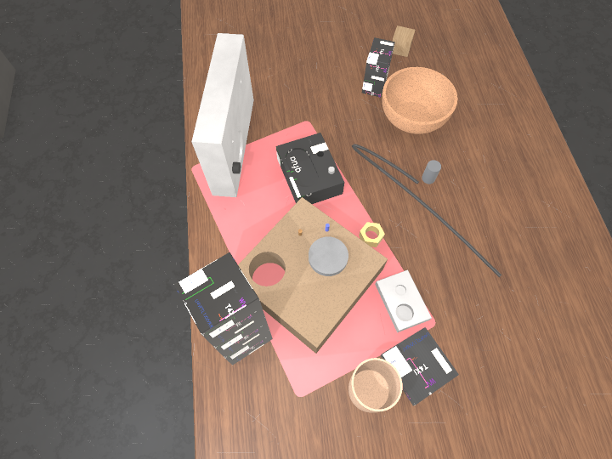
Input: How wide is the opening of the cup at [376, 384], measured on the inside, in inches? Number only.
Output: 2.2
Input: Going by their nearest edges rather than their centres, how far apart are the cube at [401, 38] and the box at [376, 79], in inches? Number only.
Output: 2.3
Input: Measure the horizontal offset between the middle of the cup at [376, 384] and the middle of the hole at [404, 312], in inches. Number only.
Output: 4.5
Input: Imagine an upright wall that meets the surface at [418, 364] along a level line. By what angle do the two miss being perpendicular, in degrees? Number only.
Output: 10
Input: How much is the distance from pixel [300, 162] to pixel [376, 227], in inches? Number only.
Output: 6.1
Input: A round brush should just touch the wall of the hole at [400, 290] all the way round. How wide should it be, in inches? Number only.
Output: 0.6
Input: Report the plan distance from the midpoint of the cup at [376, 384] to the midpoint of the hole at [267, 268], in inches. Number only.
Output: 8.1
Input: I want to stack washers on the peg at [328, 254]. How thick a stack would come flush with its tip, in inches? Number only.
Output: 0.4
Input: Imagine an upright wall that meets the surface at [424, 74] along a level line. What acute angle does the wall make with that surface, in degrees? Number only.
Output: 6
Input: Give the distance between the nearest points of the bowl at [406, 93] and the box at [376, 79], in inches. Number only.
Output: 0.3
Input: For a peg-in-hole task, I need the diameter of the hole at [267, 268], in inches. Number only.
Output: 2.0
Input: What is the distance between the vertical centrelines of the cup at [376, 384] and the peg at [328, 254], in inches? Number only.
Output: 7.0
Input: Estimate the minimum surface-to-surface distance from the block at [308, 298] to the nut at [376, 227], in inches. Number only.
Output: 0.5
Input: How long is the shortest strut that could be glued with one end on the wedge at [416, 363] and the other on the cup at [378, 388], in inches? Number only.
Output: 0.4
